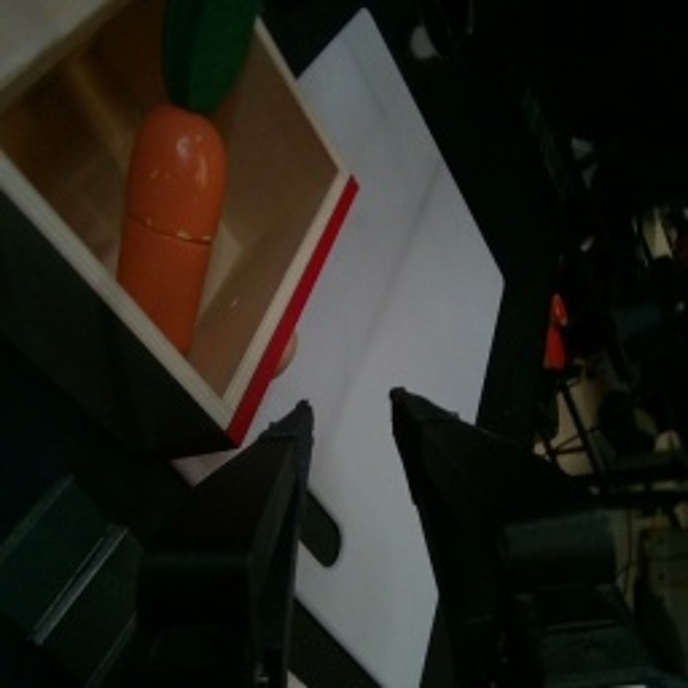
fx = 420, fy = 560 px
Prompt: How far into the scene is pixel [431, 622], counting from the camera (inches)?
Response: 12.6 in.

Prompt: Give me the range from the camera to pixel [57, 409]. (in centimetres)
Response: 18.8 cm.

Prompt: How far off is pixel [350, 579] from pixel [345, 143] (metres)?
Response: 0.251 m.

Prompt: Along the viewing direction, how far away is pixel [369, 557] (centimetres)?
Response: 29.1 cm.

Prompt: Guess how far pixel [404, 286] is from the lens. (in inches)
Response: 14.5 in.

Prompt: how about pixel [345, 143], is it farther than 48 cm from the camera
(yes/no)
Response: No.

